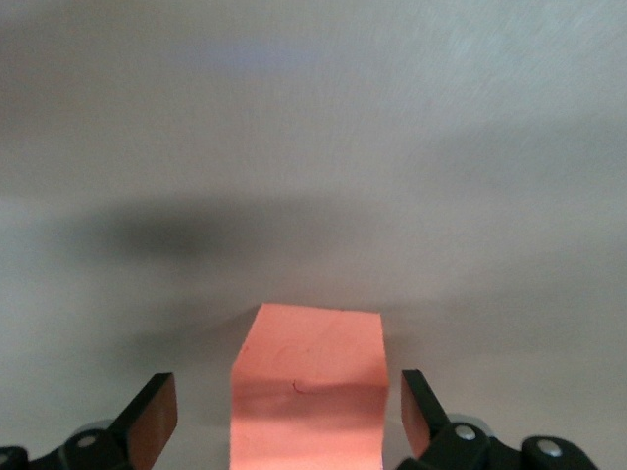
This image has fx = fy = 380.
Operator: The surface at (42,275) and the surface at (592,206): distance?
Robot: 11.1 inches.
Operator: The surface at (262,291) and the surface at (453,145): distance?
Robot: 4.6 inches.
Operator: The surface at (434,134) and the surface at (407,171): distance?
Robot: 0.8 inches.
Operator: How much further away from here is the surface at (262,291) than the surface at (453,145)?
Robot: 1.1 inches.
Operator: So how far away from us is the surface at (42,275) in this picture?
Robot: 8.2 inches.
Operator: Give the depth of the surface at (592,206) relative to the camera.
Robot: 6.9 inches.
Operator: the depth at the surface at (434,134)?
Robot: 6.8 inches.
